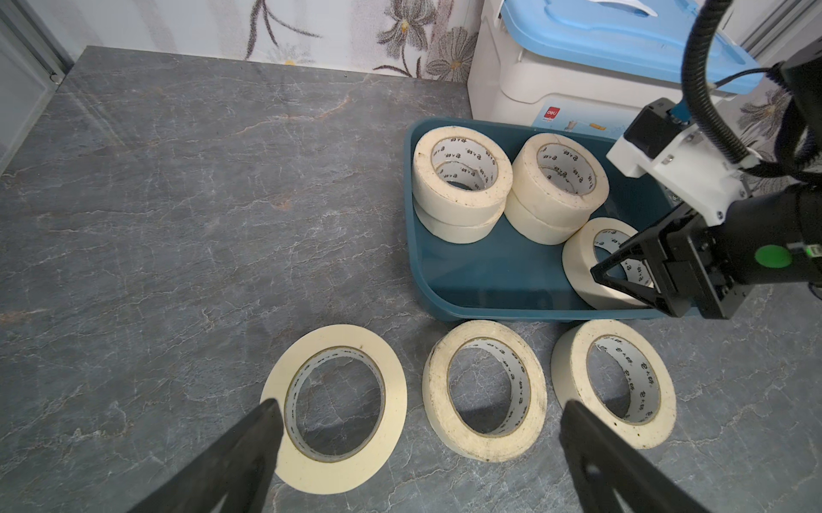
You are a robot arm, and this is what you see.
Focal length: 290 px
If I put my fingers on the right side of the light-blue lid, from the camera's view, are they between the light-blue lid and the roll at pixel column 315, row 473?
no
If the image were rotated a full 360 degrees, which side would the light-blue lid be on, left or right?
right
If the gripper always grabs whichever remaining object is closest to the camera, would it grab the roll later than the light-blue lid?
no
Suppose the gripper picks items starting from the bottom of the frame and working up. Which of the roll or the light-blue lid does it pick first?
the roll
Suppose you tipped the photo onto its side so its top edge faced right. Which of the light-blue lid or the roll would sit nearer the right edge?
the light-blue lid
